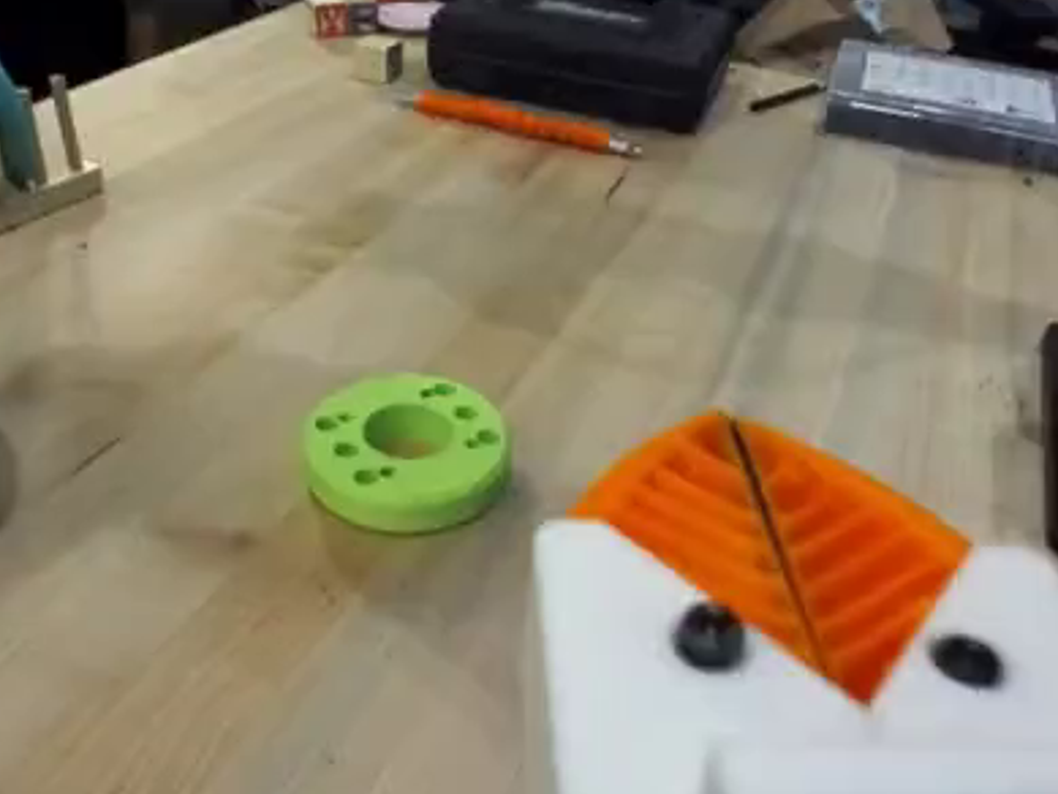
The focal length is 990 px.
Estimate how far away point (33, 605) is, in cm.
35.6
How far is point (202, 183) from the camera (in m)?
0.64
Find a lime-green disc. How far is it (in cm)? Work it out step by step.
Position in the image: (406, 441)
Edges: (309, 467), (506, 439)
Span in pixels = sqrt((506 - 309)^2 + (467 - 439)^2) = 199 px
Actual span ≈ 8.3 cm
Depth = focal length * actual span / span in pixels = 990 * 8.3 / 199 = 41.3 cm
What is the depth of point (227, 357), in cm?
49.0
